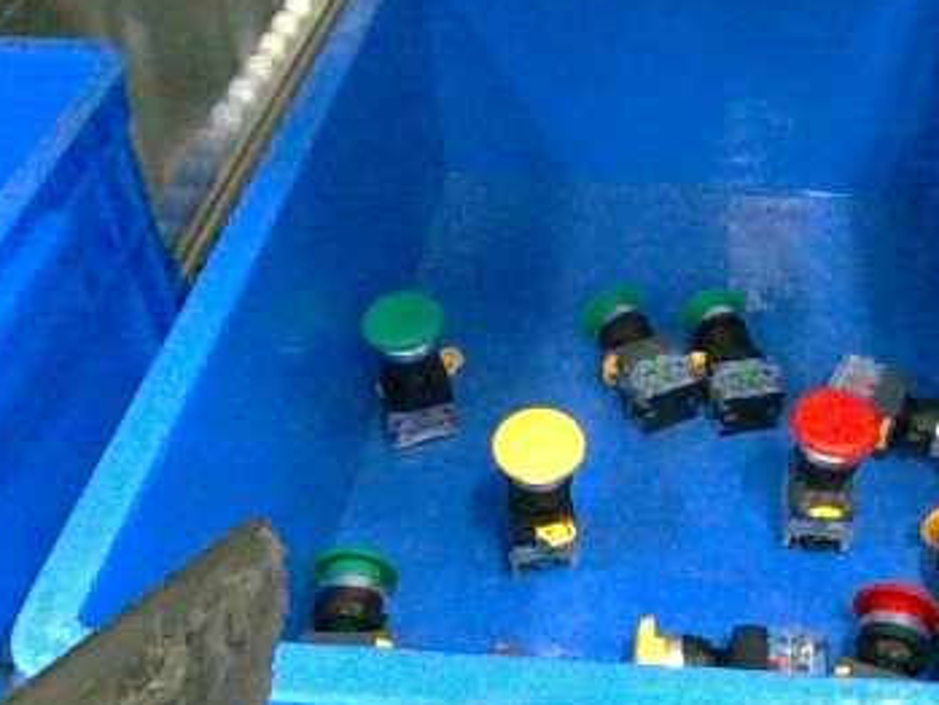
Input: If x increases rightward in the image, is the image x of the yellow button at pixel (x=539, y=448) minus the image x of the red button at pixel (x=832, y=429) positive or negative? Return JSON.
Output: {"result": "negative"}
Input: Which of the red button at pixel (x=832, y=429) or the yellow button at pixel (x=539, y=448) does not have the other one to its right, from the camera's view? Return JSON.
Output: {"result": "the red button"}
